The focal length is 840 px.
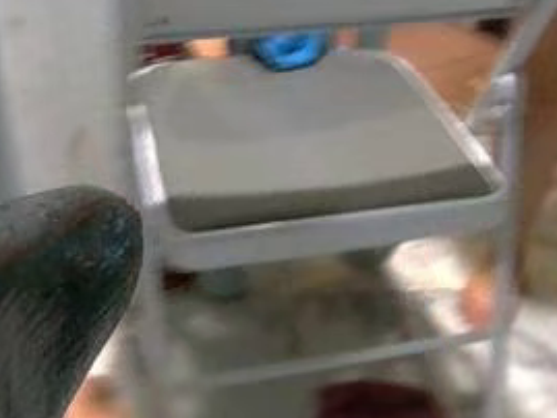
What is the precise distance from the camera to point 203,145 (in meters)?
0.90

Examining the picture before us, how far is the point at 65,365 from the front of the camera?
88 millimetres

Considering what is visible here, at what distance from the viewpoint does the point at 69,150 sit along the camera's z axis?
1081 millimetres

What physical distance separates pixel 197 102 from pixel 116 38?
274 mm

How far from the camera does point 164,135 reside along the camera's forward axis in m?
0.90

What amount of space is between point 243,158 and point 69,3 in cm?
30.2

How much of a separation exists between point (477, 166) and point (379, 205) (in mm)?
127

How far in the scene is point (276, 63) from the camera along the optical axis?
1009 mm

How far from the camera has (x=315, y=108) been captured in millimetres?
960

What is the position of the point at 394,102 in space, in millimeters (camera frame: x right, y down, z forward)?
(136, -126, 978)

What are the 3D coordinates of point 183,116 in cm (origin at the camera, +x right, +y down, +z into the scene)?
(-10.6, -10.3, 93.3)

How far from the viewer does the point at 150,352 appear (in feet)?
2.77

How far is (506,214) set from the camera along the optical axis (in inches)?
33.75

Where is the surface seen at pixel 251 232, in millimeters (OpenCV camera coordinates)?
(-26, 22, 799)

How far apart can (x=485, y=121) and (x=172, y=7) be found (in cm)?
40.7

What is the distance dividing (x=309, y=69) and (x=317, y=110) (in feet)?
0.31

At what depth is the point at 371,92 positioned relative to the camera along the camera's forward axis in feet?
3.26
